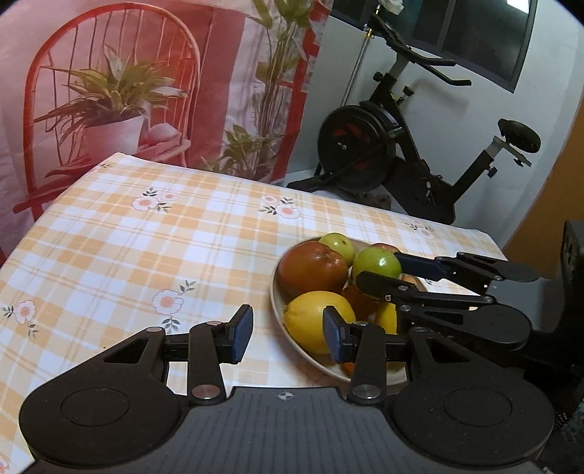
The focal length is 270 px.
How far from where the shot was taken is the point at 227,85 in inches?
24.42

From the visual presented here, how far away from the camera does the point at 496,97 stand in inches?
35.08

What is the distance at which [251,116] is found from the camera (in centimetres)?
76.4

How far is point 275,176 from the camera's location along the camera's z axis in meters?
1.071

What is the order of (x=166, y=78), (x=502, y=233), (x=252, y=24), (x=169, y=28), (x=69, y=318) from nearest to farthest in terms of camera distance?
(x=69, y=318) < (x=169, y=28) < (x=166, y=78) < (x=252, y=24) < (x=502, y=233)

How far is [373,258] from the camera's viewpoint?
9.50 inches

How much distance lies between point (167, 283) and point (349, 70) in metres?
1.628

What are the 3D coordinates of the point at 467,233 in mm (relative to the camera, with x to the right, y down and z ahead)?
(422, -33, 533)

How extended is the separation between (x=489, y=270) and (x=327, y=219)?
0.887ft

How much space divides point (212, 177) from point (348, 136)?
1.077 meters

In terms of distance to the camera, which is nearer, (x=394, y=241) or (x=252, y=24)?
(x=394, y=241)

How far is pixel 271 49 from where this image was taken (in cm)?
64.0

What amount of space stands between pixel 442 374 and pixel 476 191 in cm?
150.2

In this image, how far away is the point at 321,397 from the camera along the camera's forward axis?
0.194 feet

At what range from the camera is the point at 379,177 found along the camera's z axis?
1.286 m

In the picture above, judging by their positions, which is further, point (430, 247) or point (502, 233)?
point (502, 233)

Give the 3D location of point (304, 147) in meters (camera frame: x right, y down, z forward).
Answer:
(0.113, -0.598, 1.551)

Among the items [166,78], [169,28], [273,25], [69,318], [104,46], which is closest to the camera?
[69,318]

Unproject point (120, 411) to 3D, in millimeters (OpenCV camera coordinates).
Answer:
(-38, 38, 46)

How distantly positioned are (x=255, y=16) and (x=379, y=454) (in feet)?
2.639

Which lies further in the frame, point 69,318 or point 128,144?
point 128,144

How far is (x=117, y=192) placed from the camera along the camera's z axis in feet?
1.169

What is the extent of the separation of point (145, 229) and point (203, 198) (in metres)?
0.108
